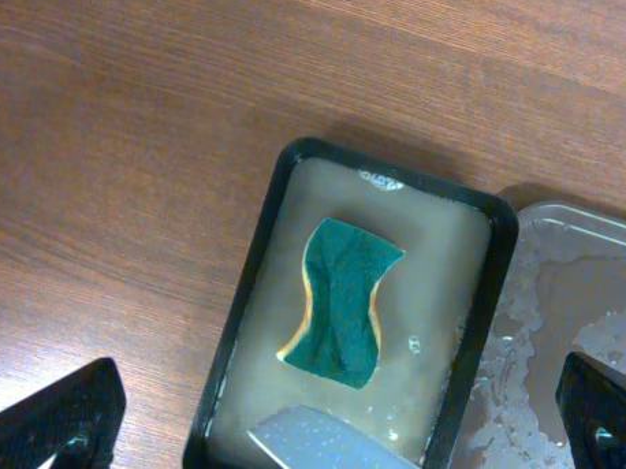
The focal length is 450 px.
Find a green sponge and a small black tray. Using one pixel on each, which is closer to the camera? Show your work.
Green sponge: at (332, 347), depth ≈ 32.7 cm
Small black tray: at (308, 148), depth ≈ 36.1 cm
Compare the depths: 32.7 < 36.1
Answer: green sponge
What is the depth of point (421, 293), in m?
0.36
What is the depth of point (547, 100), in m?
0.38
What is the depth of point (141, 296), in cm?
35.9
